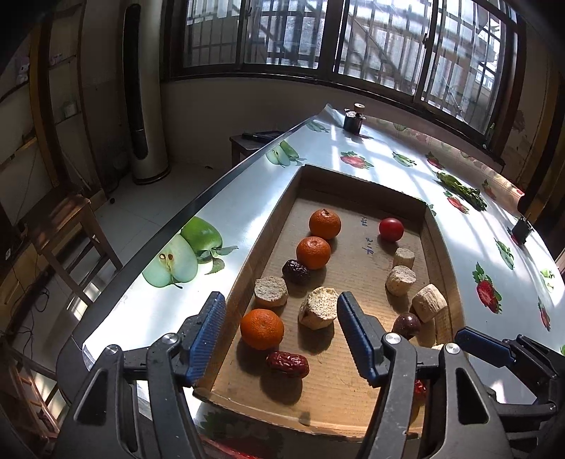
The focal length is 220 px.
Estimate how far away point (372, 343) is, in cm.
7.1
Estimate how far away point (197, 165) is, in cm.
179.7
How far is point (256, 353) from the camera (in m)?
0.150
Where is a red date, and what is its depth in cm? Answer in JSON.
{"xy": [288, 364], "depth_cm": 12.8}
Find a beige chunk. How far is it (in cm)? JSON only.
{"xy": [318, 308], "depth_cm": 15.8}
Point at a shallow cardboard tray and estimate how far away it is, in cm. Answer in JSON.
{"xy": [357, 247], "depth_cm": 24.0}
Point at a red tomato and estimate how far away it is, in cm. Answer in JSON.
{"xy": [391, 229], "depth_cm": 24.0}
